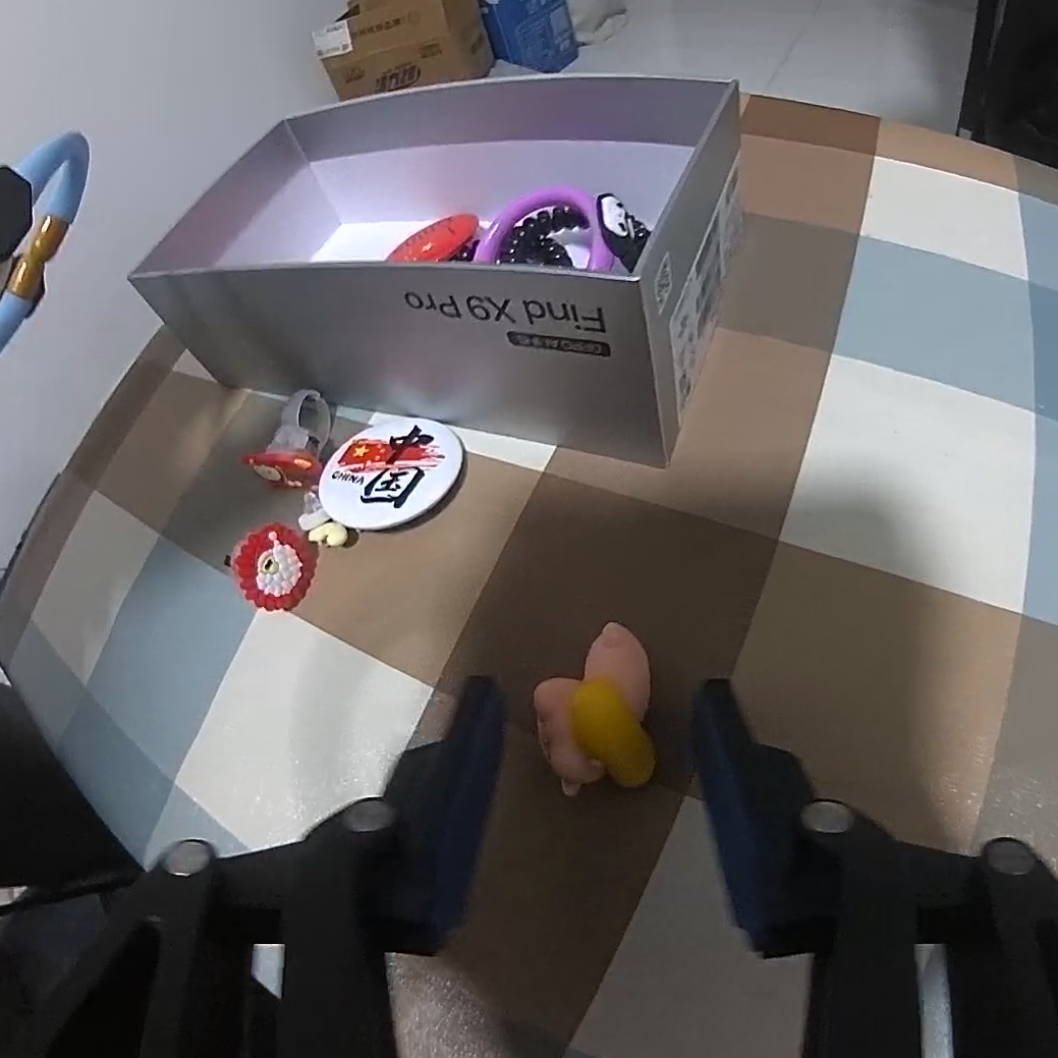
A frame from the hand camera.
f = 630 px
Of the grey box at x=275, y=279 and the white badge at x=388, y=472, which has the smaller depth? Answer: It's the grey box.
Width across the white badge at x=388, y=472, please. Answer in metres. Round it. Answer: Something like 0.04 metres.
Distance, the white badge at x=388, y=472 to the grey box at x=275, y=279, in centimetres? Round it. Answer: That's roughly 6 centimetres.
